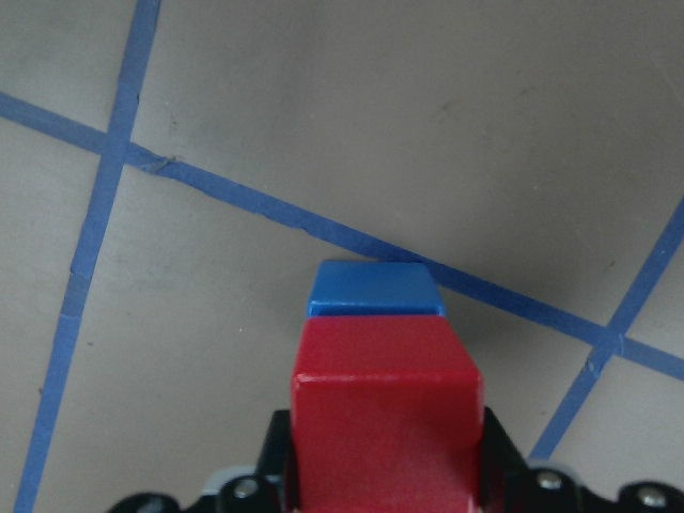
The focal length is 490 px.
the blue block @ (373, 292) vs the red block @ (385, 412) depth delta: 5.6 centimeters
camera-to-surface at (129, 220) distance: 21.8 centimeters
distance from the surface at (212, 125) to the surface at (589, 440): 23.1 centimeters
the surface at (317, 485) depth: 13.1 centimeters
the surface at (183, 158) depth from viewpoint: 21.0 centimeters
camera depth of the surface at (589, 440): 24.2 centimeters
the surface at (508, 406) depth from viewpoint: 23.9 centimeters
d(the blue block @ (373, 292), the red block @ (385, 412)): 6.2 centimeters
